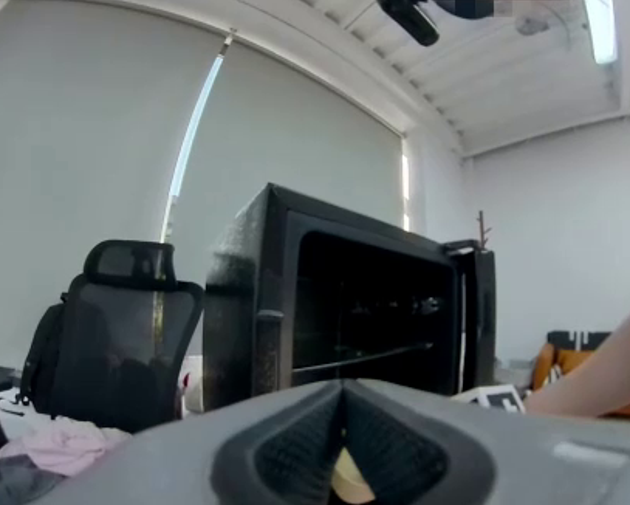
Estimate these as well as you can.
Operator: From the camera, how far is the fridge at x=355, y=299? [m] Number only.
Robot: 0.52
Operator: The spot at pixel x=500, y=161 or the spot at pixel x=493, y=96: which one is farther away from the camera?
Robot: spot at pixel x=500, y=161
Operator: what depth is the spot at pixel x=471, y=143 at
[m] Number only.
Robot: 2.33
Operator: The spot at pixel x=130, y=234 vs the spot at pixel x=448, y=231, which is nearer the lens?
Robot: spot at pixel x=130, y=234
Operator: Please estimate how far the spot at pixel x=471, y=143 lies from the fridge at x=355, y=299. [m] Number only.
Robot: 2.91
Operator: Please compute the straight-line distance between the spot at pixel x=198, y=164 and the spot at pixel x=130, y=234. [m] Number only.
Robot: 0.48
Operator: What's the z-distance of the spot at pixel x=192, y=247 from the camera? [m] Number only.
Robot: 1.08
